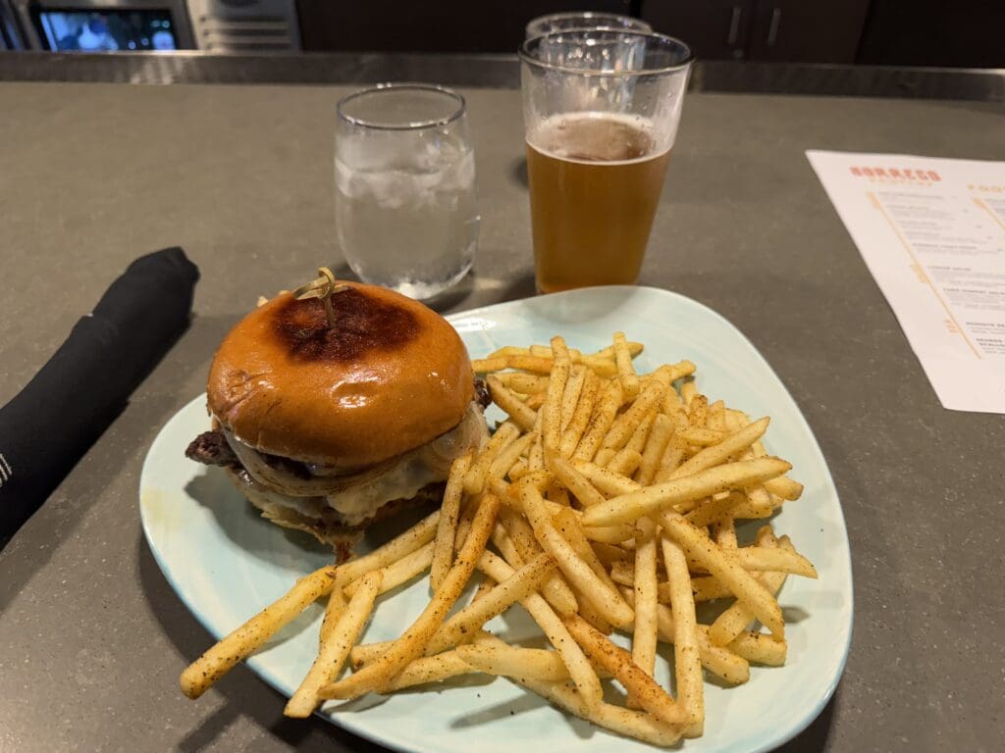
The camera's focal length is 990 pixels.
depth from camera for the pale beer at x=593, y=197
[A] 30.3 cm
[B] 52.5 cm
[B] 52.5 cm
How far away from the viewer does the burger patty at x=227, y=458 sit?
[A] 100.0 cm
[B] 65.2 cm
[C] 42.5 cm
[C] 42.5 cm
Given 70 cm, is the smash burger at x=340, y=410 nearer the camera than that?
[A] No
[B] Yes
[B] Yes
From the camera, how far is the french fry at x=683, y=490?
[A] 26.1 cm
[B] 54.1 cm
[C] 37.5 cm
[C] 37.5 cm
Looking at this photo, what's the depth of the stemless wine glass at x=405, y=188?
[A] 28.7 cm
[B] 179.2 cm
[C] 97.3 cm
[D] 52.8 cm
[D] 52.8 cm
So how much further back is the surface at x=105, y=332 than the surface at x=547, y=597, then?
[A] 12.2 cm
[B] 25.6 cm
[A] 12.2 cm
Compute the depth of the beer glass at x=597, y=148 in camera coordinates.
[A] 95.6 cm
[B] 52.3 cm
[B] 52.3 cm
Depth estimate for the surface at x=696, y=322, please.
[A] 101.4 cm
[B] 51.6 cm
[B] 51.6 cm
